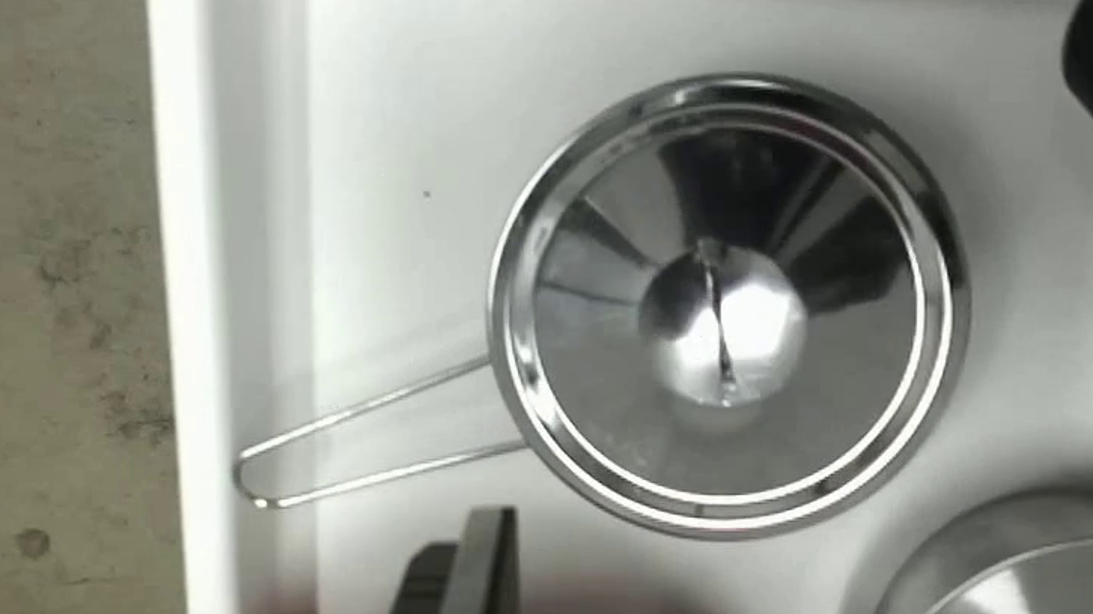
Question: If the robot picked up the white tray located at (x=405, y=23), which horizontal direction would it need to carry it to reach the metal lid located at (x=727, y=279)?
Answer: right

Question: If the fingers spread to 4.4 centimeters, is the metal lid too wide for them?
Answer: yes

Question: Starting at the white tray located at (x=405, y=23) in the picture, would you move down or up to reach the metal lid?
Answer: down

